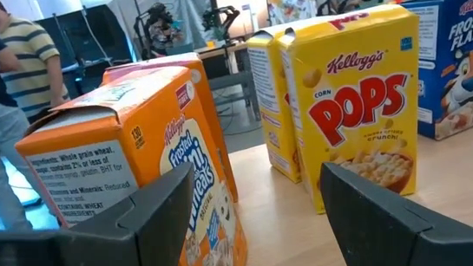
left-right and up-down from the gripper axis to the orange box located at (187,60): Left by 4.2 cm, up by 3.3 cm.
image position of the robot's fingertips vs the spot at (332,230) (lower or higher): Higher.
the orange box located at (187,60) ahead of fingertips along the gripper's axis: 9.8 cm.
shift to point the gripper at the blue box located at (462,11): Right by 16.5 cm, up by 6.6 cm.
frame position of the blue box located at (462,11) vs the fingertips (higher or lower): Higher.
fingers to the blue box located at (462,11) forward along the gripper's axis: 13.7 cm.
